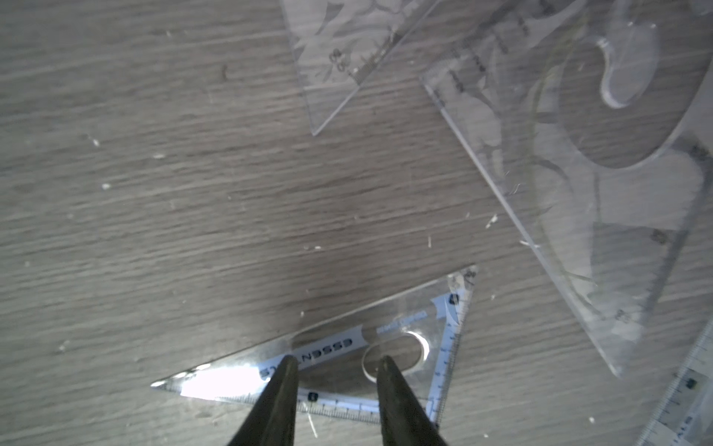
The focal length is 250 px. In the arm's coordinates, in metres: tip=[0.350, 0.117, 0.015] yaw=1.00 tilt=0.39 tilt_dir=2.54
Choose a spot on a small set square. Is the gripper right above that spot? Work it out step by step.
Small set square: pixel (336, 343)
Where the gripper would land: (346, 359)
Error right in the image: about -0.004 m
Error up in the image: about 0.006 m
Image right, in the arm's axes = (cos(yaw), sin(yaw)) = (cos(1.00), sin(1.00)) = (0.540, 0.841)
Image up, in the arm's axes = (-sin(yaw), cos(yaw)) = (-0.841, 0.540)
Move = error right * image right + error up * image up = -0.004 * (0.540, 0.841) + 0.006 * (-0.841, 0.540) = (-0.007, 0.000) m
Target = tip + move = (0.350, 0.117) + (-0.007, 0.000) = (0.343, 0.117) m
Length of the move = sqrt((-0.007)^2 + 0.000^2) = 0.007 m
Lined up (within 0.02 m)? 0.007 < 0.02, so yes
